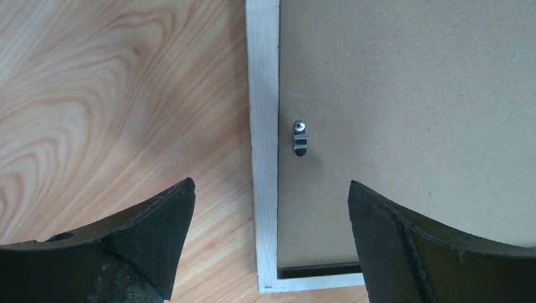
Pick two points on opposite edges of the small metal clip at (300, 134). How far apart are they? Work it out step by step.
Physical size ≈ 2.3 cm
Endpoints: (300, 120), (300, 156)
Size in pixels = 156 - 120 = 36 px
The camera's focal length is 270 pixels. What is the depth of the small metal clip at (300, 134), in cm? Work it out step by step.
Depth = focal length * physical size / size in pixels = 270 * 2.3 / 36 = 17.2 cm
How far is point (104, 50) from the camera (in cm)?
14.0
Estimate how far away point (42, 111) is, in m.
0.151
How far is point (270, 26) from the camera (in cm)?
12.8
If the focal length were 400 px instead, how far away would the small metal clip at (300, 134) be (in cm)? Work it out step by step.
Depth = focal length * physical size / size in pixels = 400 * 2.3 / 36 = 25.6 cm
